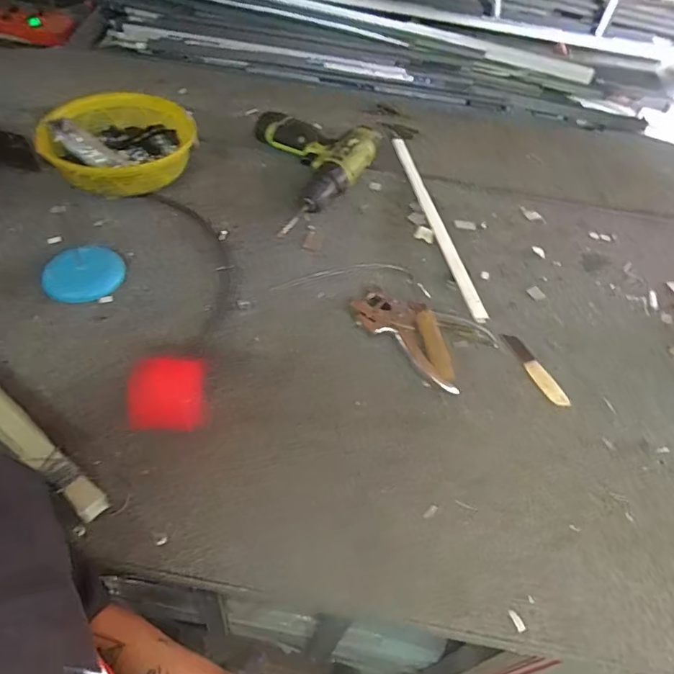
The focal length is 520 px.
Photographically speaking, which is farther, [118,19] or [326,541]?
[118,19]

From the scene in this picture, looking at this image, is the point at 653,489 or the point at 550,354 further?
the point at 550,354

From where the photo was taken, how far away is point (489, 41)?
1.624 m

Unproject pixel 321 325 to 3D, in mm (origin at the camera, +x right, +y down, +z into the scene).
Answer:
(-17, -12, 578)

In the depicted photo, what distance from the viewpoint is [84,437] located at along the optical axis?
1.514 feet

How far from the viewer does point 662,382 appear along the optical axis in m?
0.569

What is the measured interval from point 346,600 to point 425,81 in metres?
1.470

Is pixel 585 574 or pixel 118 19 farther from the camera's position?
pixel 118 19

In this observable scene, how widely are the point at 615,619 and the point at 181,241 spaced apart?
581 mm

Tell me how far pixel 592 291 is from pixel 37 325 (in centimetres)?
63.8

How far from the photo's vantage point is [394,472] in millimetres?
475

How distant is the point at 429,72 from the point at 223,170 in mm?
1070

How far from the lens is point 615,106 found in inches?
65.57

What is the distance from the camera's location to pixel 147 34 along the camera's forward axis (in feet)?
4.404

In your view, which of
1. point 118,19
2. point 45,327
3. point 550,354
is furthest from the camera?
point 118,19

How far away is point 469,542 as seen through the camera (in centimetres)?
44.1

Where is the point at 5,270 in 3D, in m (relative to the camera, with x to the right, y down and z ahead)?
(-0.358, -0.072, 0.559)

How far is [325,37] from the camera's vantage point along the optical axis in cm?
145.0

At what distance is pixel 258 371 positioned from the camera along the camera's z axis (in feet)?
1.736

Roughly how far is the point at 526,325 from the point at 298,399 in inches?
11.41

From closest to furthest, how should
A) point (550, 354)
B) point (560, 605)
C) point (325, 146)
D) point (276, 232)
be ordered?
point (560, 605)
point (550, 354)
point (276, 232)
point (325, 146)

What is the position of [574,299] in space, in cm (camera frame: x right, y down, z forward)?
(29.5, -4.6, 64.1)

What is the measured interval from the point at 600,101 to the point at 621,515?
63.34 inches
